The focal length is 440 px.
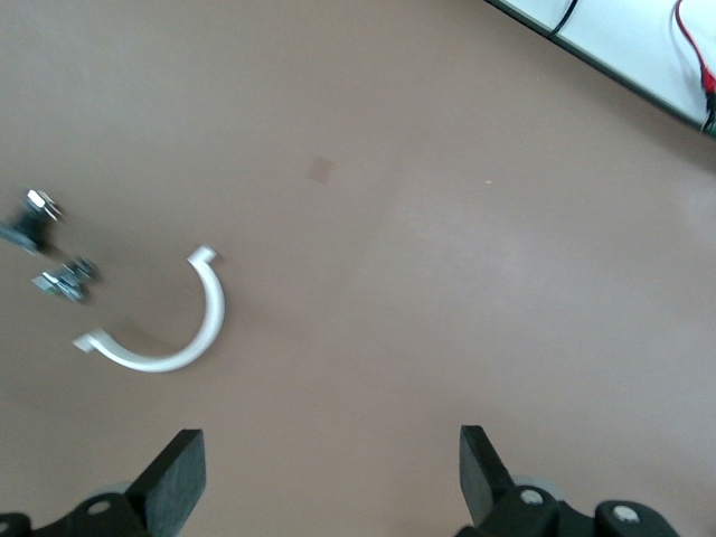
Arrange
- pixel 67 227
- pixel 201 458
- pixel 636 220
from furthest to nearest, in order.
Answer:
pixel 636 220, pixel 67 227, pixel 201 458

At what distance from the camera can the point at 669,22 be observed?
55.0cm

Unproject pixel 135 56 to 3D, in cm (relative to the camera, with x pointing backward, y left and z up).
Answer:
(-50.7, 26.6, 25.6)

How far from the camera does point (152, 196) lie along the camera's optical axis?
525 mm

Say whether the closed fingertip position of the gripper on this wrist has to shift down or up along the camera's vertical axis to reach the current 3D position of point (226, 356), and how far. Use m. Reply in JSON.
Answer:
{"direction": "down", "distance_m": 0.044}

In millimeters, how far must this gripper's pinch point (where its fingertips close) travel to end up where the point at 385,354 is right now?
408

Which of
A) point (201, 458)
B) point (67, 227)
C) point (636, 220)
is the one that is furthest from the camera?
point (636, 220)

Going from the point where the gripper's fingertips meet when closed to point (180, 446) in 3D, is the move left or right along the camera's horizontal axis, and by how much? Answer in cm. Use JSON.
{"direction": "left", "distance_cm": 4.6}

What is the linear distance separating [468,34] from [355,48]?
142mm

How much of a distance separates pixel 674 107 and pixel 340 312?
0.510 meters

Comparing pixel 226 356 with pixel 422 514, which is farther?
pixel 422 514

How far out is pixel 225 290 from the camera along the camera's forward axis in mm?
544

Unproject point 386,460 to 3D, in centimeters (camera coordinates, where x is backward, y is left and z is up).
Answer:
(-58.4, -3.4, -25.3)

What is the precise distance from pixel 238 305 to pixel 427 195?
27.7cm

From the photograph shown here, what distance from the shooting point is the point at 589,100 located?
0.553 meters

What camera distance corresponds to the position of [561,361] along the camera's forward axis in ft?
1.929

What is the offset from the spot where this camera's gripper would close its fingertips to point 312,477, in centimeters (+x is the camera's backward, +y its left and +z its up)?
(-41.4, 5.5, -21.1)

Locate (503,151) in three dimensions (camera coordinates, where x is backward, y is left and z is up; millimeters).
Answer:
(-552, -182, 156)

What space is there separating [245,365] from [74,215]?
0.906ft

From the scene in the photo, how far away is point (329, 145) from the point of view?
0.535 metres

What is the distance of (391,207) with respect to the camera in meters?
0.549

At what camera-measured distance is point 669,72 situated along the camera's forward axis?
0.556 metres

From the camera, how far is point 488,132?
21.57 inches

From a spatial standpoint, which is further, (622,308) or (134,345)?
(622,308)

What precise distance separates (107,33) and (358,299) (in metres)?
0.433

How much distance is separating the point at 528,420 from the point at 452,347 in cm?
15.2

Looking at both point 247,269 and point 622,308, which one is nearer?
point 247,269
